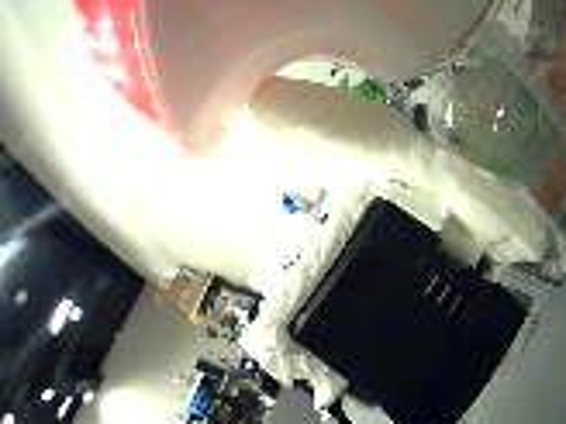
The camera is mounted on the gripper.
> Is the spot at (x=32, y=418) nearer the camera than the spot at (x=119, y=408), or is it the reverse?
the spot at (x=32, y=418)
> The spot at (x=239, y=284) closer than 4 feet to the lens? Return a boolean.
false
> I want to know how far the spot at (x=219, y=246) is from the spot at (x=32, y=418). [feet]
around 18.5 feet
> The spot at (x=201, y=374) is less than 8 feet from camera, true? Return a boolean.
false
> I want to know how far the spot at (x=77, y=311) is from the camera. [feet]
around 12.3 feet
